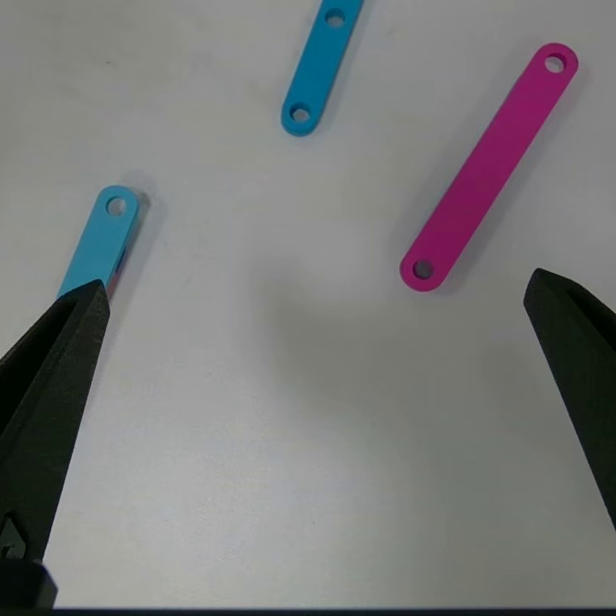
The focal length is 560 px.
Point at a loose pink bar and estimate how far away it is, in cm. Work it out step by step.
Pixel: (484, 171)
Endpoints: (411, 288), (565, 46)
Size in pixels = √((565 − 411)² + (288 − 46)²) = 287 px
True size ≈ 13.0 cm
Depth = focal length × true size ÷ size in pixels = 560 × 13.0 ÷ 287 = 25.4 cm
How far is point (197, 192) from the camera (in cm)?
26.5
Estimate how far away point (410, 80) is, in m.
0.264
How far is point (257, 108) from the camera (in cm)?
26.8
